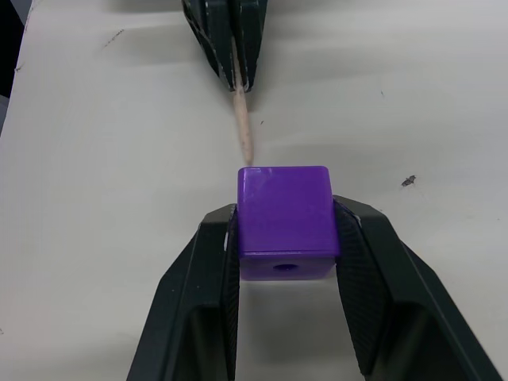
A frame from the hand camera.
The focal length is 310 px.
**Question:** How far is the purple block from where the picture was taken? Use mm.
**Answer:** 85 mm, roughly.

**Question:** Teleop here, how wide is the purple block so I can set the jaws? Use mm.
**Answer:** About 27 mm across.

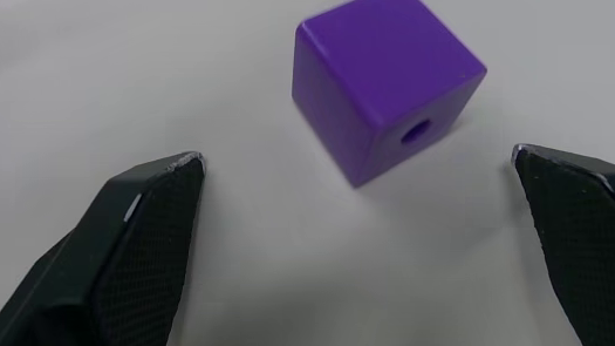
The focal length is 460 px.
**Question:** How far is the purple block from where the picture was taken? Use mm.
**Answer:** 87 mm, roughly.

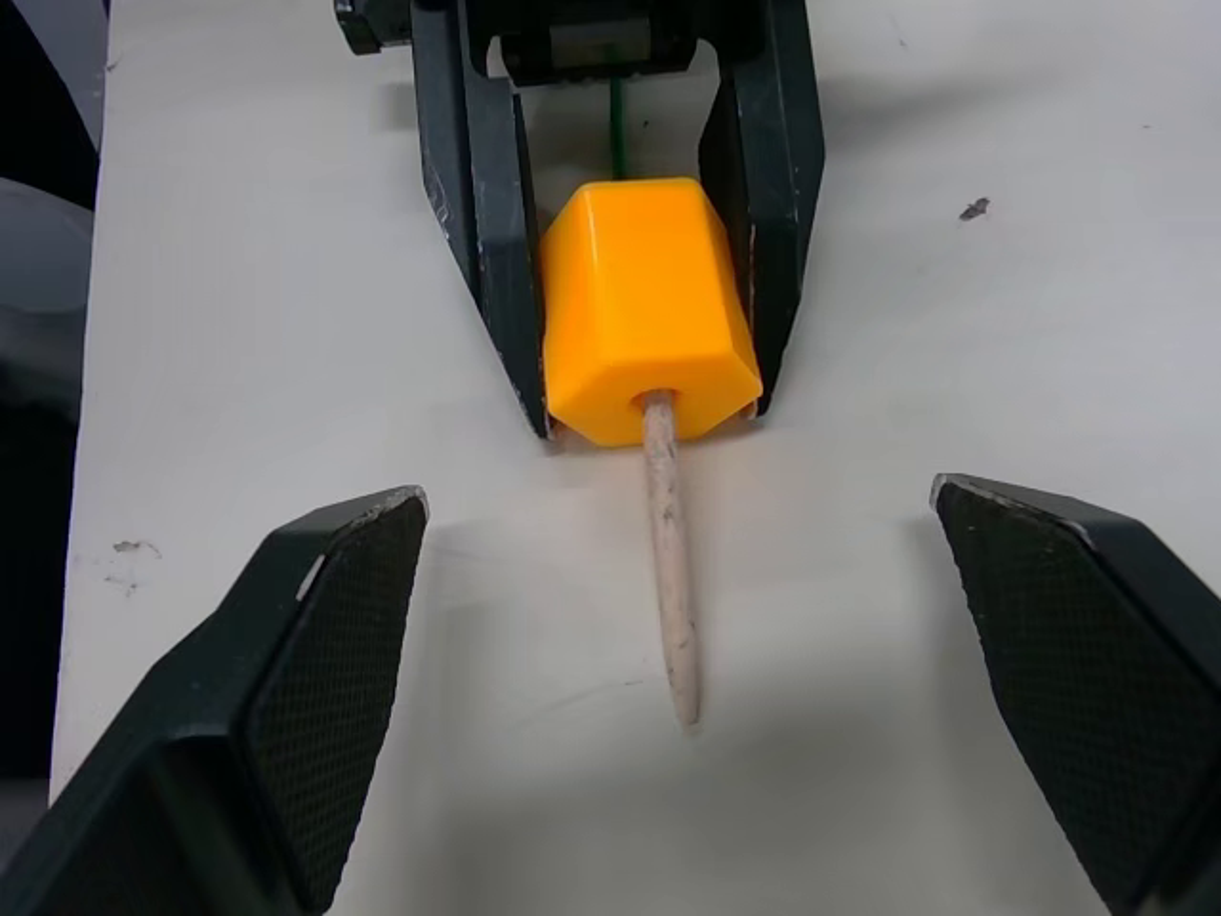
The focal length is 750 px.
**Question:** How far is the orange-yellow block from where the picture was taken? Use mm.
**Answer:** 98 mm, roughly.

